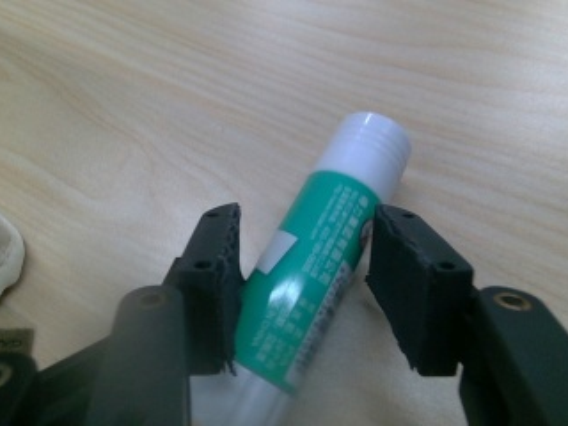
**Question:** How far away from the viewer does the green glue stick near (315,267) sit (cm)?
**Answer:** Estimated at 8.5 cm.

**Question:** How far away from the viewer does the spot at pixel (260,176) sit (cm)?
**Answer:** Estimated at 14.2 cm.

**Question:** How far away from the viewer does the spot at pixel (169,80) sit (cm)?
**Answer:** Estimated at 16.7 cm.

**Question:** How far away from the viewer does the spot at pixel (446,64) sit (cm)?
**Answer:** Estimated at 16.7 cm.

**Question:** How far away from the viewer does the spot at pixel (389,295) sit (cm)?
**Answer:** Estimated at 8.5 cm.

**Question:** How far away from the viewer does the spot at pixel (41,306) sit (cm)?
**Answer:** Estimated at 12.0 cm.

